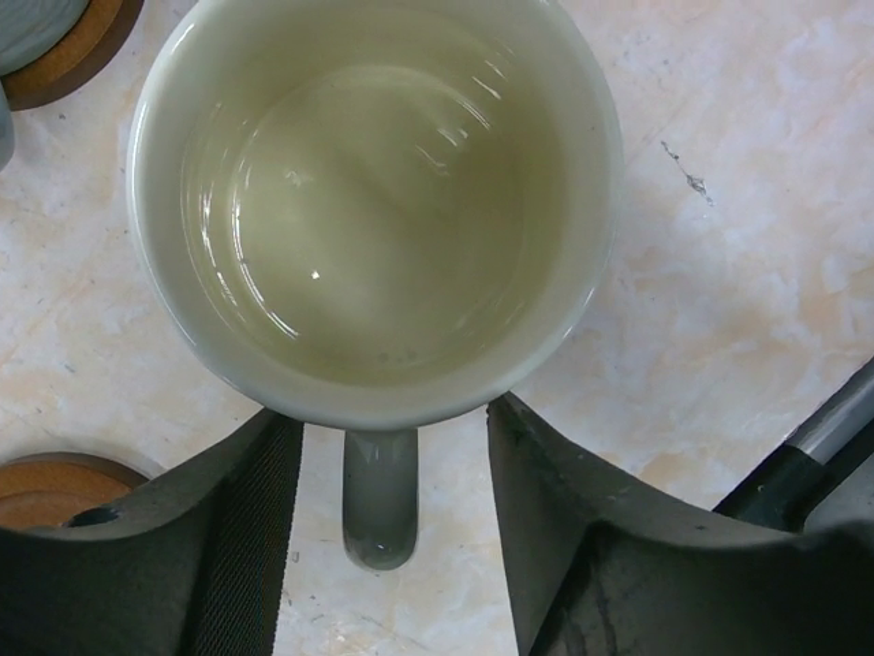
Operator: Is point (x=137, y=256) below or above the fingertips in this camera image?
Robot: Above
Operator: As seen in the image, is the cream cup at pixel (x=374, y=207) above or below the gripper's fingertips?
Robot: Above
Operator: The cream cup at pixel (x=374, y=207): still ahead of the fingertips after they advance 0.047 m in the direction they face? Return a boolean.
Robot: False
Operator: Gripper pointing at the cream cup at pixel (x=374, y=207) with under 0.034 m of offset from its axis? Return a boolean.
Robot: False
